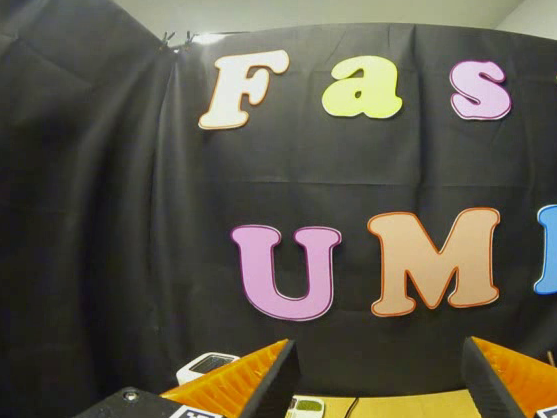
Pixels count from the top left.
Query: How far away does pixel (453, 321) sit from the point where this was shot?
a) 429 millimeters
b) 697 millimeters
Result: b) 697 millimeters
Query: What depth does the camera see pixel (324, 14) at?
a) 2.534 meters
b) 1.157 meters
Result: b) 1.157 meters
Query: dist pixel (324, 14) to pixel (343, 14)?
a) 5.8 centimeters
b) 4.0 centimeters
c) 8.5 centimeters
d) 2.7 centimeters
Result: c) 8.5 centimeters
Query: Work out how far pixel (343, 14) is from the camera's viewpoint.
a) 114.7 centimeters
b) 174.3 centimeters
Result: a) 114.7 centimeters
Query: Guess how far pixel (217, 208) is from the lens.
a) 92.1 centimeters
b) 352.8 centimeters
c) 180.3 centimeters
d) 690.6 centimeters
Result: a) 92.1 centimeters
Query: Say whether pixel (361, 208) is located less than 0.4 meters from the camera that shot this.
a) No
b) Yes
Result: a) No
